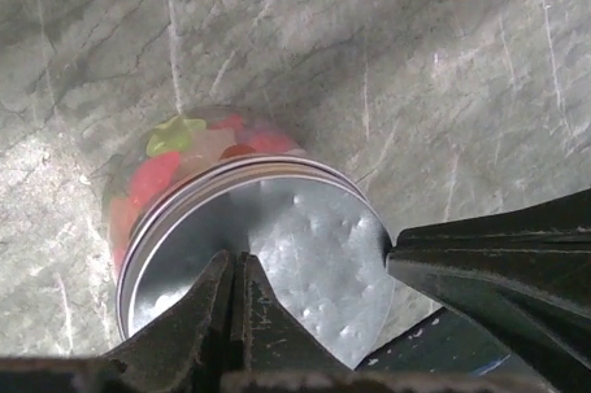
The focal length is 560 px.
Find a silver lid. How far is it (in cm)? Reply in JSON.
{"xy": [276, 206], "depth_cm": 15.0}
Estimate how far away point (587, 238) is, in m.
0.118
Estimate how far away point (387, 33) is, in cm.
21.6
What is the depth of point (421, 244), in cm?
15.6
